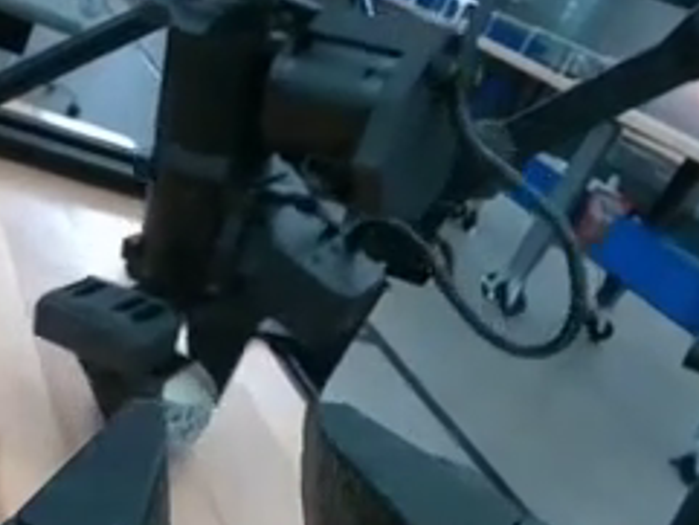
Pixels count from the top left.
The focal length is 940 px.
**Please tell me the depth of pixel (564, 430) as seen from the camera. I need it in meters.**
Approximately 3.798 meters

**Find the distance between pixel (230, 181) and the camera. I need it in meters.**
Approximately 0.411 meters

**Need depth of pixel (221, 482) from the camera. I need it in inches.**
Approximately 18.9 inches

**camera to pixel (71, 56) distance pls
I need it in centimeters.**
Approximately 73.3 centimeters

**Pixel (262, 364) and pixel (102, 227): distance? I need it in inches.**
Approximately 6.9 inches

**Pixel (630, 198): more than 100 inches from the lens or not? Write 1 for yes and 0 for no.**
1

